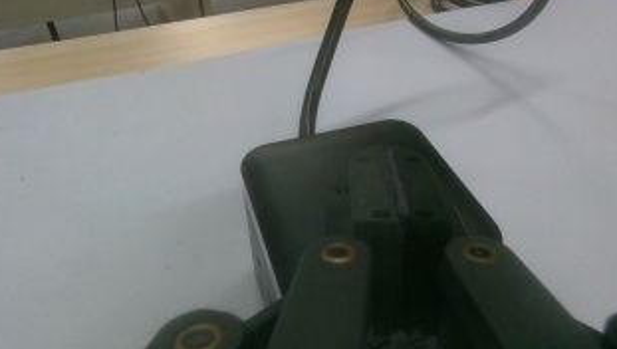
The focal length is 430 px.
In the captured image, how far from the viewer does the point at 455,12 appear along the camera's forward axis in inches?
13.03

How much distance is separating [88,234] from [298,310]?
150 mm

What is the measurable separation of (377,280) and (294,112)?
16.8cm

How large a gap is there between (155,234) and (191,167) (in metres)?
0.039

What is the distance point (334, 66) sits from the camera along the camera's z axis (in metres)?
0.270

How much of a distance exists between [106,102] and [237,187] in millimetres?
100

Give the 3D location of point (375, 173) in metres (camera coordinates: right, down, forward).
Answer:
(0.015, 0.000, 0.093)

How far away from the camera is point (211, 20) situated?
0.355 m

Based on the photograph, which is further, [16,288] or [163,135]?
[163,135]

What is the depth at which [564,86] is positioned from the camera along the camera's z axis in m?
0.261

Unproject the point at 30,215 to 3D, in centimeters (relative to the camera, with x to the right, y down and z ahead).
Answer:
(-11.5, 1.7, 18.9)

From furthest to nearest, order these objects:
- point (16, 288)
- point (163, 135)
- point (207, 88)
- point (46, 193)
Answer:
point (207, 88) > point (163, 135) > point (46, 193) > point (16, 288)

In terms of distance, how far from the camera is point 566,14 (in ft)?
1.104

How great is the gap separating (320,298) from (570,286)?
14.4cm

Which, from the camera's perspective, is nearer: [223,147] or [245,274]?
[245,274]

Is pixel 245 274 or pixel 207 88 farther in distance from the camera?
pixel 207 88

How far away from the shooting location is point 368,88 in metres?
0.254

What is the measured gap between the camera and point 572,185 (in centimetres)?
20.0

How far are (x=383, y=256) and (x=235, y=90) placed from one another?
193 mm

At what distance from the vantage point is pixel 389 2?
0.383 m

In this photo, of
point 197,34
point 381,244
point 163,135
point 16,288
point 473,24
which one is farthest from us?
point 197,34

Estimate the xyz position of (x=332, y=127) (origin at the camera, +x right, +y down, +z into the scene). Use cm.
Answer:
(1.3, -2.5, 22.7)

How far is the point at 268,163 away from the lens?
128 mm
